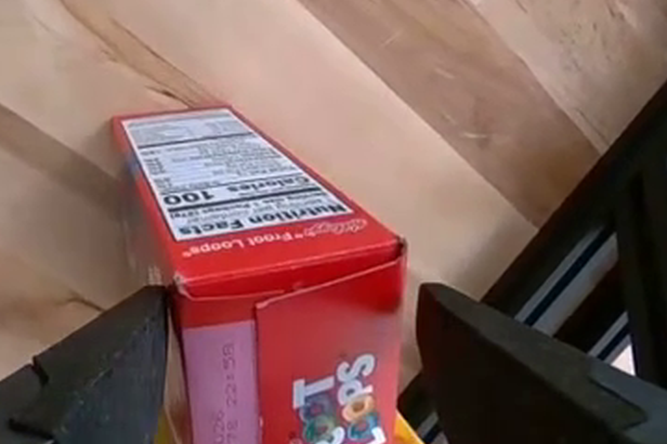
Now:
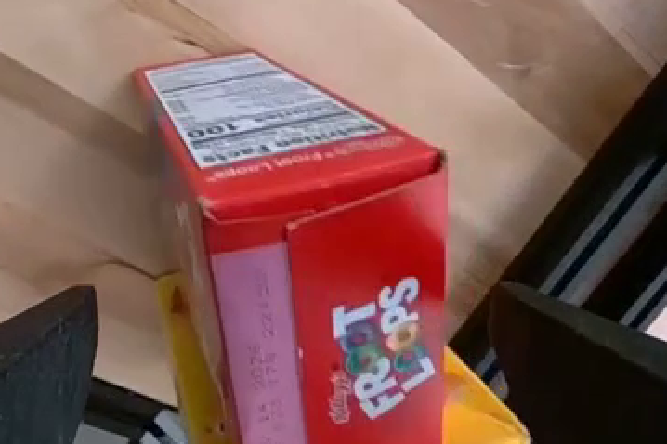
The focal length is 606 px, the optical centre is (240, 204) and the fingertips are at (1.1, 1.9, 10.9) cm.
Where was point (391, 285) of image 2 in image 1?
[349, 360]
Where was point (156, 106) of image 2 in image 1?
[133, 162]
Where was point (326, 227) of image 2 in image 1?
[292, 307]
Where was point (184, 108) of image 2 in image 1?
[161, 169]
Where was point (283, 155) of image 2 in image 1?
[255, 232]
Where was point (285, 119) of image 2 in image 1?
[257, 191]
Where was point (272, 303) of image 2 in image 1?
[238, 375]
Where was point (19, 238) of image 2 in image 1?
out of view
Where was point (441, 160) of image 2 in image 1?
[401, 248]
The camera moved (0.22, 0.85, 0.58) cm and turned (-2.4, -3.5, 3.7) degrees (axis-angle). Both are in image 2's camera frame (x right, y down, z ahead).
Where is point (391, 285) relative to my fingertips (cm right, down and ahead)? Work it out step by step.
Same point in image 1: (349, 360)
Lens distortion: small
Without the rotation = (349, 360) rotated by (2.4, 3.5, -3.7) degrees = (396, 327)
Shift in y = 327 − 285 = 42 px
Pixels from centre = 327 − 204 = 123 px
Depth = (focal length × move down − pixels from centre × move ahead) ÷ shift = (606 × 0.85 − 123 × 0.58) ÷ 42 = (515.1 − 71.34) ÷ 42 = 443.76 ÷ 42 = 10.6 cm
Right of the camera = (x − centre x) × depth ÷ focal length = (391 − 240) × 10.6 ÷ 606 = 2.6 cm
Down from the camera = (y − centre y) × depth ÷ focal length = (285 − 204) × 10.6 ÷ 606 = 1.4 cm
From the fingertips = (right, down, depth) − fingertips = (2.6, 1.4, 10.6) − (1.1, 1.9, 10.9) = (1.5, -0.5, -0.3) cm
Between the fingers? yes
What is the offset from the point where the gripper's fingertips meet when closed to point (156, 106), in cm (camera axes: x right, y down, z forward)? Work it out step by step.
Same point in image 1: (133, 162)
Lens distortion: small
Without the rotation = (133, 162) rotated by (2.4, 3.5, -3.7) degrees = (167, 143)
Shift in y = 143 − 106 = 37 px
Pixels from centre = 143 − 204 = -61 px
Depth = (focal length × move down − pixels from centre × move ahead) ÷ shift = (606 × 0.85 − (-61) × 0.58) ÷ 37 = (515.1 − (-35.38)) ÷ 37 = 550.48 ÷ 37 = 14.9 cm
Right of the camera = (x − centre x) × depth ÷ focal length = (156 − 240) × 14.9 ÷ 606 = -2.1 cm
Down from the camera = (y − centre y) × depth ÷ focal length = (106 − 204) × 14.9 ÷ 606 = -2.4 cm
From the fingertips = (right, down, depth) − fingertips = (-2.1, -2.4, 14.9) − (1.1, 1.9, 10.9) = (-3.2, -4.3, 4.0) cm
Between the fingers? no
